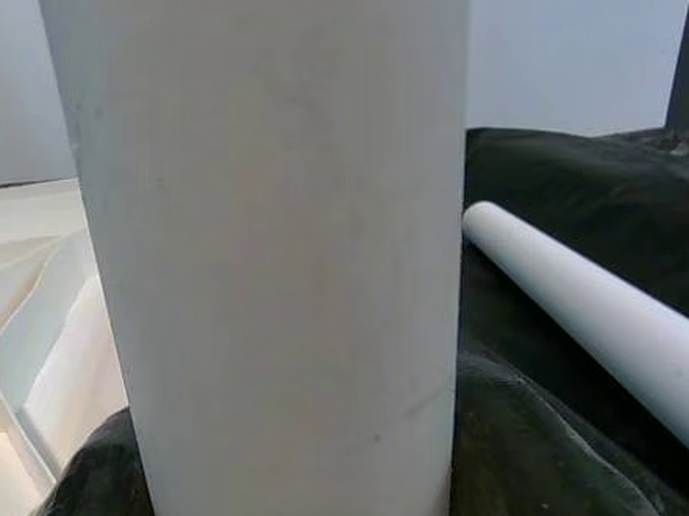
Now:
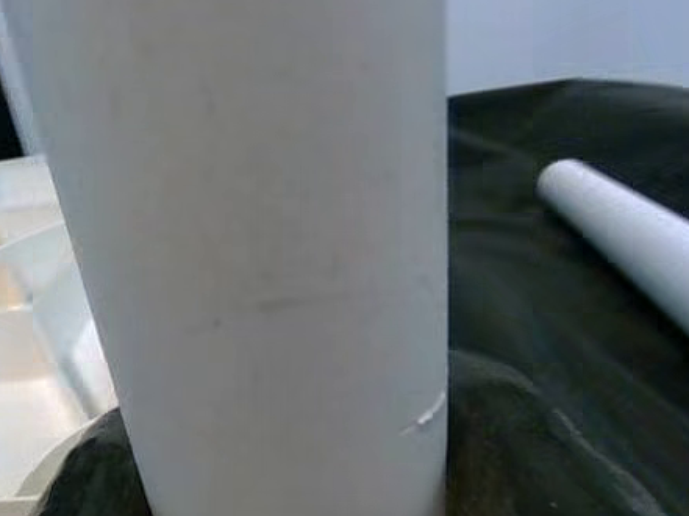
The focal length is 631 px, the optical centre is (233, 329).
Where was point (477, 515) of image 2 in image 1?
on the gripper
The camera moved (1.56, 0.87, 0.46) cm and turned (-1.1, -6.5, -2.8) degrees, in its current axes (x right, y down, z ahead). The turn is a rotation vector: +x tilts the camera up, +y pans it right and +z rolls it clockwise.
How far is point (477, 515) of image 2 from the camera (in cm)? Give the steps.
Match in image 1: it moves with the camera, so can't triangulate
Estimated depth ≈ 6.5 cm
